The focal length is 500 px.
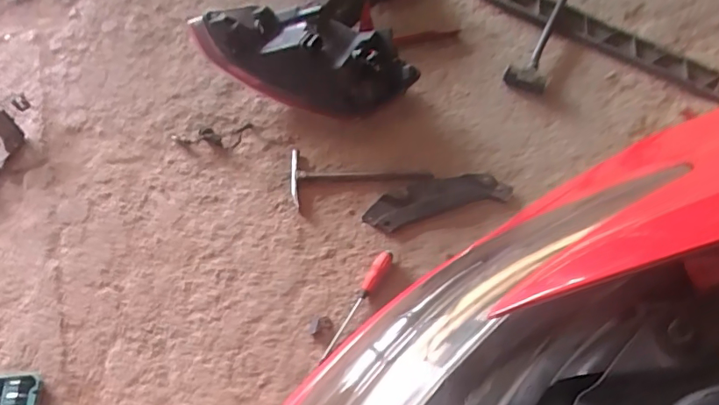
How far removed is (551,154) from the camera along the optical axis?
1.216m

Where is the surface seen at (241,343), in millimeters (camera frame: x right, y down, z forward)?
(-238, 284, 1004)

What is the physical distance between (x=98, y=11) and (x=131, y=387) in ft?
3.440

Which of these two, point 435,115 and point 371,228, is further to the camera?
point 435,115

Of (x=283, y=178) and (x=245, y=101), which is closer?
(x=283, y=178)

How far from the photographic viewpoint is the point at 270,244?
3.603 ft

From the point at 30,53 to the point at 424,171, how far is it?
1.120 meters

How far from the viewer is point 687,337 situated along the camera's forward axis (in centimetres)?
22.8

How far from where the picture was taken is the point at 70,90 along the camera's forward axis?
1330 mm

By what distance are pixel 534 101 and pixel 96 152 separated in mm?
1107

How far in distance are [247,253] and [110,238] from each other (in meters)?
0.311

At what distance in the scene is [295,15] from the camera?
4.184ft

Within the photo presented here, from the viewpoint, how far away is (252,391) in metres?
0.960

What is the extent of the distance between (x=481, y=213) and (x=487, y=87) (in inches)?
15.02

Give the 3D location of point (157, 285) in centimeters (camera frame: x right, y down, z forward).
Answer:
(-43.1, 17.7, 106.3)

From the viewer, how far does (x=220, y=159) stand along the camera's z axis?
48.67 inches

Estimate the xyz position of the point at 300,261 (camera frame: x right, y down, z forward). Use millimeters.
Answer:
(-128, 128, 1080)

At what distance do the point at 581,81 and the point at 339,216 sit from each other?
70.8 cm

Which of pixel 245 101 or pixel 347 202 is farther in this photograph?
pixel 245 101

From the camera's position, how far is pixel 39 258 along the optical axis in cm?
109.8

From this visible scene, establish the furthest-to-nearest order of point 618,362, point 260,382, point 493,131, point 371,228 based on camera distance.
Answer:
1. point 493,131
2. point 371,228
3. point 260,382
4. point 618,362

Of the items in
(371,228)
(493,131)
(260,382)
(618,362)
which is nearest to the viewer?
(618,362)

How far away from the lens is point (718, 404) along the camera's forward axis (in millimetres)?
220
